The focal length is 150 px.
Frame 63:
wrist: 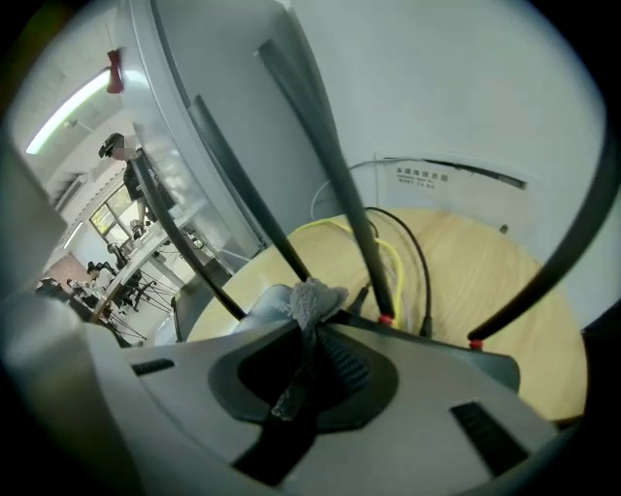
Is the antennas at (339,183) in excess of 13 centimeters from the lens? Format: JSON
{"result": false}
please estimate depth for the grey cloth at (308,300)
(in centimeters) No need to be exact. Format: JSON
{"result_cm": 10}
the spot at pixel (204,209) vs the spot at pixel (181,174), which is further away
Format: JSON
{"result": "spot at pixel (204,209)"}
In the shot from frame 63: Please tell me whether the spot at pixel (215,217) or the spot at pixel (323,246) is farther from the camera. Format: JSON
{"result": "spot at pixel (215,217)"}
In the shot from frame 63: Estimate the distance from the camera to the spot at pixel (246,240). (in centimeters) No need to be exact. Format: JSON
{"result_cm": 33}
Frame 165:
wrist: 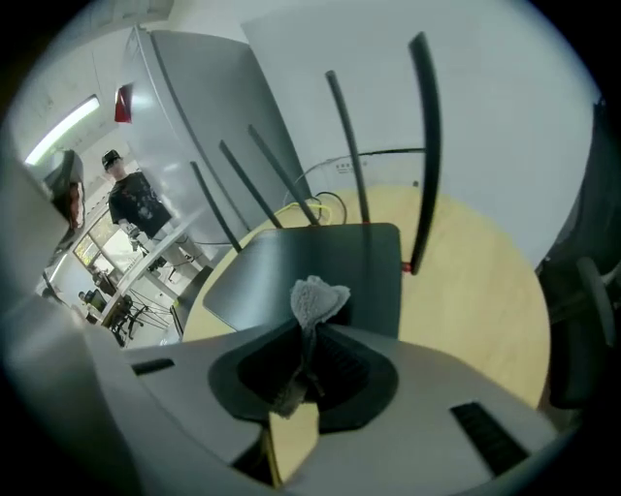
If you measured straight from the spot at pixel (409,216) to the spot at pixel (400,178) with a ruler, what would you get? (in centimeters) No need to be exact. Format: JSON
{"result_cm": 16}
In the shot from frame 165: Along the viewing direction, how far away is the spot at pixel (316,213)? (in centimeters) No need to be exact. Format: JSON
{"result_cm": 36}
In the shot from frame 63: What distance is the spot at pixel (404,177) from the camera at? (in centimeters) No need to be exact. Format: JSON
{"result_cm": 27}
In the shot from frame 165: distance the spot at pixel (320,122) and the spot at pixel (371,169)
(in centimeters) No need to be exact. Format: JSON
{"result_cm": 21}
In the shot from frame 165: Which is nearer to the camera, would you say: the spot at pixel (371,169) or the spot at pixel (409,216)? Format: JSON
{"result": "spot at pixel (409,216)"}
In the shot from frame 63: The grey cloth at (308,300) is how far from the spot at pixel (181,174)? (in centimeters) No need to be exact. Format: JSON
{"result_cm": 39}
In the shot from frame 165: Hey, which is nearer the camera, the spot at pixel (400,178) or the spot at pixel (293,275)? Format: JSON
{"result": "spot at pixel (293,275)"}
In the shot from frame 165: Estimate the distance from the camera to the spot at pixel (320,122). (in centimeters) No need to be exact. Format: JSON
{"result_cm": 36}
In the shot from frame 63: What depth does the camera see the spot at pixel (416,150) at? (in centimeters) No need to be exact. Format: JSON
{"result_cm": 22}
